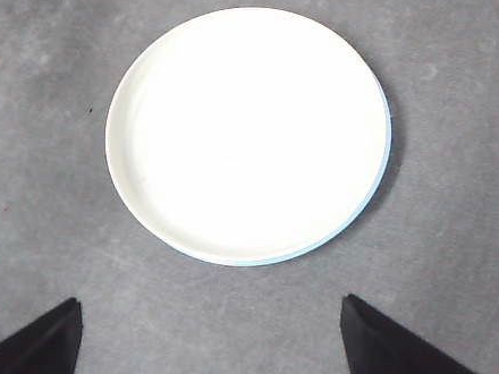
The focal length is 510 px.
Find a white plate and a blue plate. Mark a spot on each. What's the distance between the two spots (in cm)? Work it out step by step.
White plate: pixel (247, 129), depth: about 39.7 cm
Blue plate: pixel (381, 160), depth: about 34.5 cm
Offset in the image plane: about 9.1 cm
Depth offset = 39.7 - 34.5 = 5.2 cm
Total distance = sqrt(offset in the image plane^2 + depth offset^2) = sqrt(9.1^2 + 5.2^2) = 10.5 cm
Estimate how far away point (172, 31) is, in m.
0.43
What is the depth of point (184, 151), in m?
0.40
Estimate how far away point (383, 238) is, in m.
0.35
